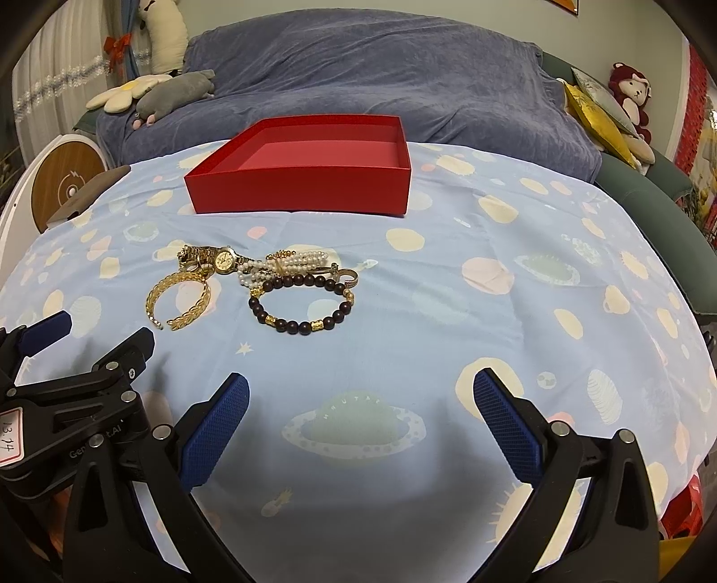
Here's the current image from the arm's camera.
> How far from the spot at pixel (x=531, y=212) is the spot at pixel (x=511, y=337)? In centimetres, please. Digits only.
21.5
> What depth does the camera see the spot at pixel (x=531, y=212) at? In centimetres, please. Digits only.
29.5
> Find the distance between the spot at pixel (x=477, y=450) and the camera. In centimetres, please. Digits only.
12.2
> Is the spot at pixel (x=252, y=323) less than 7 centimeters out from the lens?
Nope
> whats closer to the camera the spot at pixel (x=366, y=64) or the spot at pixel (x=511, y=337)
spot at pixel (x=511, y=337)
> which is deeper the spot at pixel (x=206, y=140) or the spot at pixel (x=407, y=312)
spot at pixel (x=206, y=140)
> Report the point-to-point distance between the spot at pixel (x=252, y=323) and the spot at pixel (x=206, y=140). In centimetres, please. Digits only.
97.0
